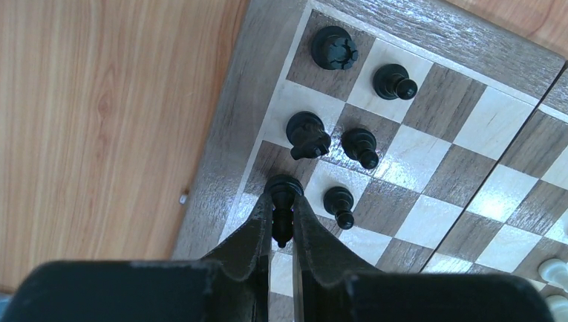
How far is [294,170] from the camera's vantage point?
0.533ft

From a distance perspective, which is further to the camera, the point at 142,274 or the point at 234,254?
the point at 234,254

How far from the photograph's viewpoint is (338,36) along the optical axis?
12.9cm

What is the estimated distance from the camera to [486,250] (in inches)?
7.48

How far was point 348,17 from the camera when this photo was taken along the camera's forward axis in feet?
0.438

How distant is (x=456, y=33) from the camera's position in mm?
138

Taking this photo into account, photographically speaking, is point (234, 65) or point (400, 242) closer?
point (234, 65)

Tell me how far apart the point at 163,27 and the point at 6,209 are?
0.148 m

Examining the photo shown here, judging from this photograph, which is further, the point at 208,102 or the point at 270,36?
the point at 208,102

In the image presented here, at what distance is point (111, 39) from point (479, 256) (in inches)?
9.31

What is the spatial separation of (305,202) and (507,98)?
0.362ft

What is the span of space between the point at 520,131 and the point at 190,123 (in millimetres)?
170

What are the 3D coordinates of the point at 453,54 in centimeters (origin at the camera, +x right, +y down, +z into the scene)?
(7.5, -4.7, 14.1)

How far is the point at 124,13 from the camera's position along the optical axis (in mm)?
151

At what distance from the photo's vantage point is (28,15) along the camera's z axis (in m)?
0.150

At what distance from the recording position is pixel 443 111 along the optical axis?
152mm

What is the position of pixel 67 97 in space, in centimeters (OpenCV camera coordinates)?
(-11.2, -3.3, 16.6)
